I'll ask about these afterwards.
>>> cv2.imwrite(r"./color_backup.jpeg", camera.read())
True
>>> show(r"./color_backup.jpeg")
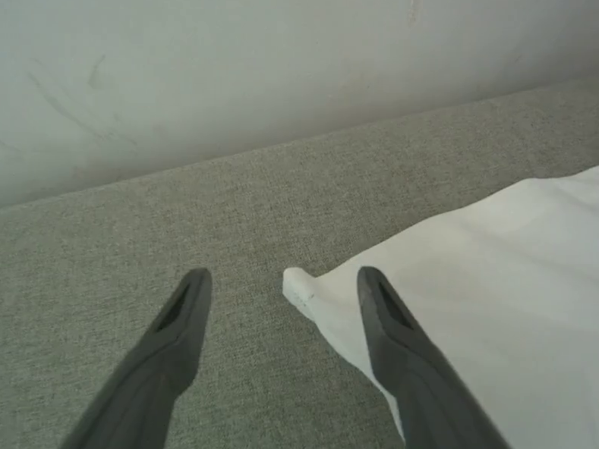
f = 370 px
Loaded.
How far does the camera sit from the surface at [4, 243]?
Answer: The camera is 0.209 m from the surface at [4, 243].
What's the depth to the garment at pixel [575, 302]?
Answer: 0.167 m.
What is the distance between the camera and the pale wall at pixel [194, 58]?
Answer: 0.228 m.
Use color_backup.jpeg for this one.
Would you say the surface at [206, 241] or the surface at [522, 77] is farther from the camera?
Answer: The surface at [522, 77] is farther.
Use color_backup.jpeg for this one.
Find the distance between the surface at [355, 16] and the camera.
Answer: Roughly 0.226 m.
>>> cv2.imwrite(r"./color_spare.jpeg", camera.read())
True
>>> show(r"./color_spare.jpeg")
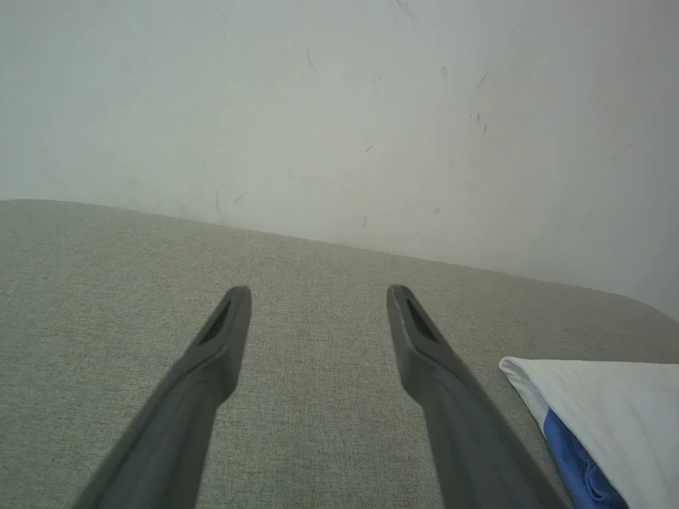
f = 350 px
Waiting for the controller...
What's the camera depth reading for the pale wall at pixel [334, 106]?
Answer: Estimated at 0.514 m.
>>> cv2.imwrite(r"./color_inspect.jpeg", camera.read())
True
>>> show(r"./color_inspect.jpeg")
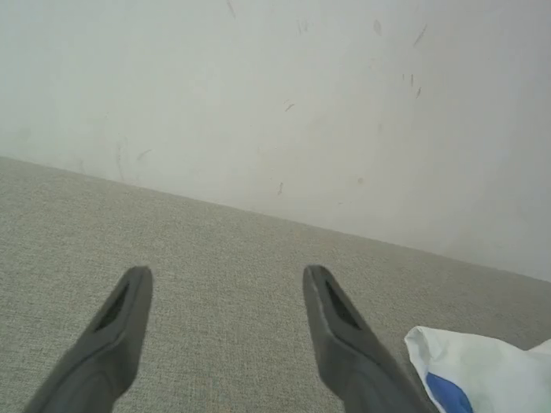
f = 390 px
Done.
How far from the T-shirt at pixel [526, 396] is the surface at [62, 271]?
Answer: About 0.346 m apart.
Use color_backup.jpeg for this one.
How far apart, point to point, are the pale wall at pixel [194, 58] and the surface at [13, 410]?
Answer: Straight line: 0.205 m.
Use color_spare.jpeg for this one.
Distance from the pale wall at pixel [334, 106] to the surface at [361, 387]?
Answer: Estimated: 0.408 m.
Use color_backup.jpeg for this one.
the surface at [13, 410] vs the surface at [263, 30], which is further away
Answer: The surface at [263, 30] is the more distant one.
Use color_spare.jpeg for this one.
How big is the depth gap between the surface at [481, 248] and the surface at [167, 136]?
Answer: It's 0.156 m deeper.
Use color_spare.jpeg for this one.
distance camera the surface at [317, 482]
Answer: Roughly 0.200 m from the viewpoint.
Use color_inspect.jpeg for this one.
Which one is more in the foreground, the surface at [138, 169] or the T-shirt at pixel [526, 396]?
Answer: The closer one is the T-shirt at pixel [526, 396].
